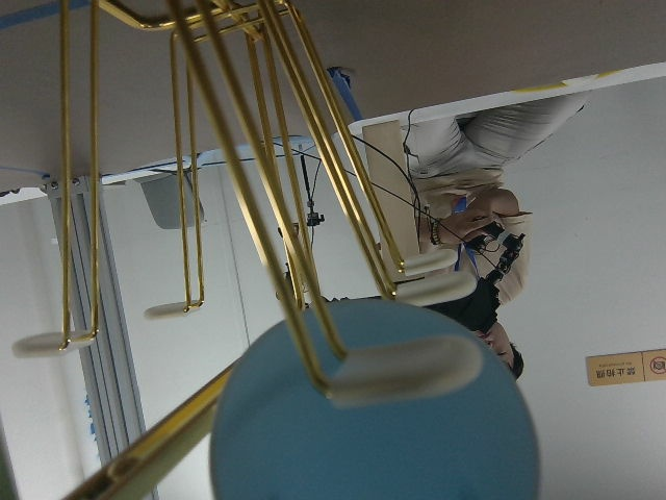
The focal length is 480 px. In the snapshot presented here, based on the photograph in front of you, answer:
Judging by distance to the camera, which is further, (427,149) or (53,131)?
(427,149)

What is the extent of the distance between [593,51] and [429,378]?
0.498m

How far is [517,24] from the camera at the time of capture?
358mm

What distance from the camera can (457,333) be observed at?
114mm

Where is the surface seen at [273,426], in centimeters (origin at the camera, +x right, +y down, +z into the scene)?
(-1.5, 4.3, 11.8)

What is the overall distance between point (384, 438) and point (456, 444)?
0.058ft

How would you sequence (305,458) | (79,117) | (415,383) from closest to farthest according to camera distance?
(415,383) → (305,458) → (79,117)

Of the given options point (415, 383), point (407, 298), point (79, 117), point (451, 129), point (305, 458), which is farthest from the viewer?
point (451, 129)

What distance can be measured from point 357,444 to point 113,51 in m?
0.279

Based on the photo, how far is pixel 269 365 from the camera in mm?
121

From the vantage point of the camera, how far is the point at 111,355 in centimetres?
66.6

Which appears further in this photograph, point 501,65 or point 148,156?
point 148,156

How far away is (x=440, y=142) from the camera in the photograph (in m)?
1.414

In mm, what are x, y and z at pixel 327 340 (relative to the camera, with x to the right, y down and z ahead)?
(-1, 18, 99)

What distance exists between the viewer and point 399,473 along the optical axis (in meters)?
0.118

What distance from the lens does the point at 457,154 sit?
153.4cm

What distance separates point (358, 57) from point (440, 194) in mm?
1257

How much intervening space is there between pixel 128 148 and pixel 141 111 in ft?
0.469

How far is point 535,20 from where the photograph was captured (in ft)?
1.171

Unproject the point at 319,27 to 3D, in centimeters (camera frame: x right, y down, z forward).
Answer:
(-0.8, -14.2, 30.7)

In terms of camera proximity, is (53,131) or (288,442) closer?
(288,442)

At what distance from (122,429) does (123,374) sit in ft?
0.250

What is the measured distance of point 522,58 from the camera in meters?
0.449
